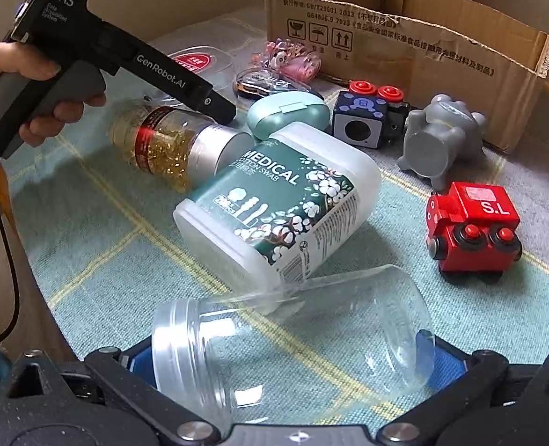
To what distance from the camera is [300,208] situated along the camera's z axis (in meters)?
0.147

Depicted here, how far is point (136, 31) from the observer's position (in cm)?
44.8

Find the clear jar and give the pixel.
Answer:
(292,340)

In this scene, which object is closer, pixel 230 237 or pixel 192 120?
pixel 230 237

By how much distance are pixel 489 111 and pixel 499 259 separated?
13.4 centimetres

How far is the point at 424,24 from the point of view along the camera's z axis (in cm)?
21.2

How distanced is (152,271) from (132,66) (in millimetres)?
120

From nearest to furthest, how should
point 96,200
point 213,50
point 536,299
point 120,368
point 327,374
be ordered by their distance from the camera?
point 120,368
point 327,374
point 536,299
point 96,200
point 213,50

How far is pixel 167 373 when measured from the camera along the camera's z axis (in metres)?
0.098

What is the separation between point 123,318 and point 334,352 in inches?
4.17

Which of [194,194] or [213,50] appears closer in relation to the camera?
[194,194]

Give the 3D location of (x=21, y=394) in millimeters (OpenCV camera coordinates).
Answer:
(-66, 42, 64)

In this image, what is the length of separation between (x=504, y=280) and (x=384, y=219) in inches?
3.17

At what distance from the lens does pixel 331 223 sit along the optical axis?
0.495ft

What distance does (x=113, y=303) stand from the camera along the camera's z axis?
0.169 meters

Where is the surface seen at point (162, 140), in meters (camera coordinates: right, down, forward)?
(-0.066, -0.049, 0.194)

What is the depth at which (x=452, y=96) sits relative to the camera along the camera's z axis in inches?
9.25

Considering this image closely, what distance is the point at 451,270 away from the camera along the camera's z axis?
6.44 inches
